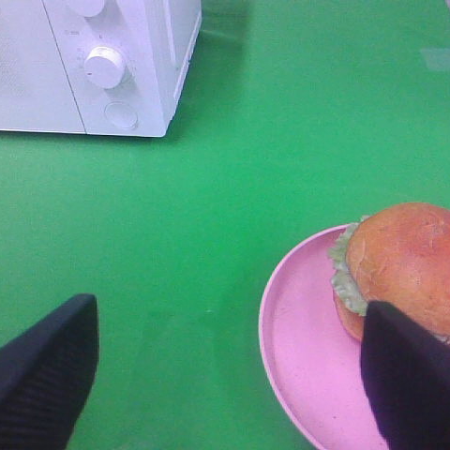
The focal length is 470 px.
lateral correction for the burger seen at (417, 272) (cm) ... right: 12.1
fingertips to the burger seen at (417, 272) along approach axis (cm) ... 16.4
tool tip to the pink plate seen at (305, 356) (cm) ... 26.3
